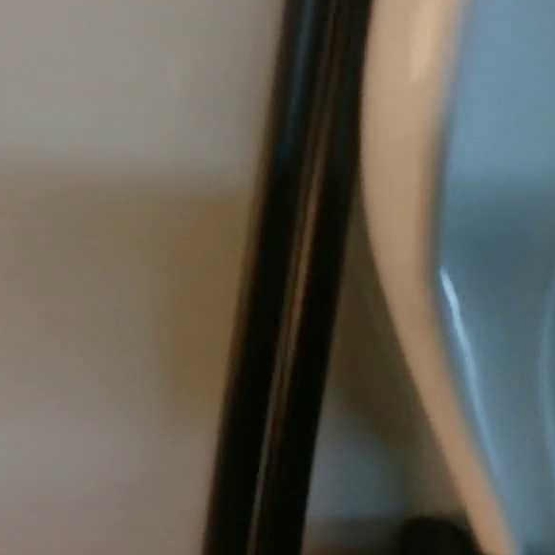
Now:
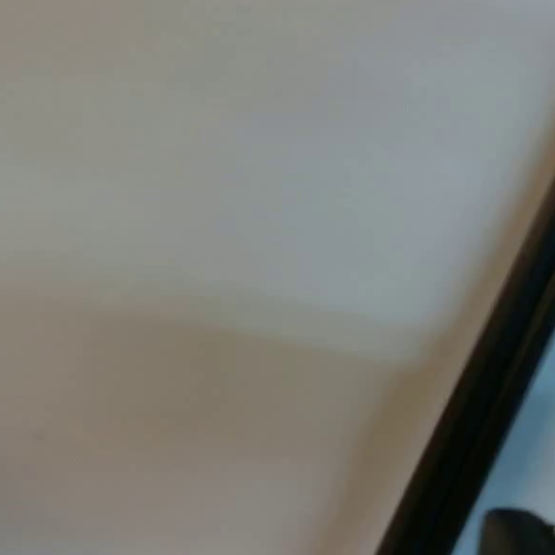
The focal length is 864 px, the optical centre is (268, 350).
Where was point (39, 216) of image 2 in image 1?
out of view
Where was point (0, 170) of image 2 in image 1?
out of view
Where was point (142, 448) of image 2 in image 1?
out of view
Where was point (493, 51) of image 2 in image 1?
out of view
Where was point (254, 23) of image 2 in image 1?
out of view
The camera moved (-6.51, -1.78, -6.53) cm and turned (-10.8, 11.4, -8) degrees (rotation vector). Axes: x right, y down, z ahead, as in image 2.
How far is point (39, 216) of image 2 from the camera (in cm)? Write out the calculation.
In image 1: out of view, so can't triangulate
Depth ≈ 15.5 cm
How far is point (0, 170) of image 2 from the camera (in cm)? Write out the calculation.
In image 1: out of view, so can't triangulate
Depth ≈ 15.0 cm
